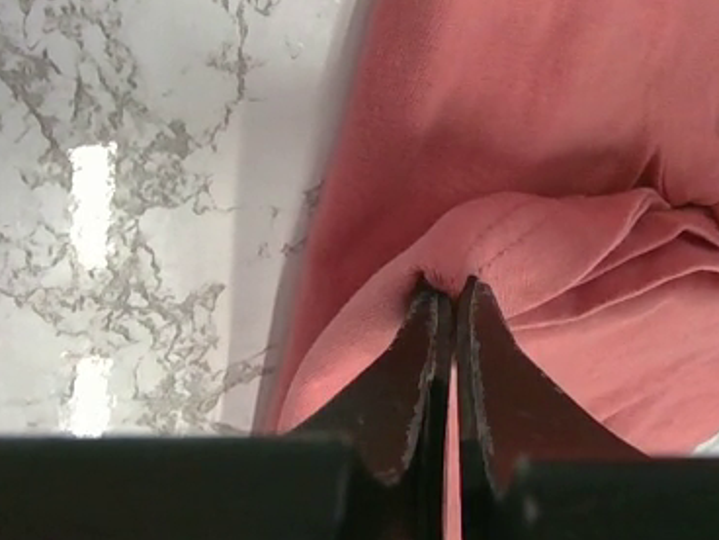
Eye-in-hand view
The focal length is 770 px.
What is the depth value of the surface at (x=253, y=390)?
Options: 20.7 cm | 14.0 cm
20.7 cm

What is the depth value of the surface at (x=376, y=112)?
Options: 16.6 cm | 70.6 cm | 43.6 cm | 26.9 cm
16.6 cm

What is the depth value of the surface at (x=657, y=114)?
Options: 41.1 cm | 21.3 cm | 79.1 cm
21.3 cm

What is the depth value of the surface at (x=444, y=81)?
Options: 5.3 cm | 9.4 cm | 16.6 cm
16.6 cm

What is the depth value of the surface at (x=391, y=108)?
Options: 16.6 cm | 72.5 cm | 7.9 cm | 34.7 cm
16.6 cm

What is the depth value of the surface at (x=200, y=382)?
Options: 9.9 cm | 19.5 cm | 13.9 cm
19.5 cm

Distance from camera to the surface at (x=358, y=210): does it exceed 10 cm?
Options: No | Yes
Yes

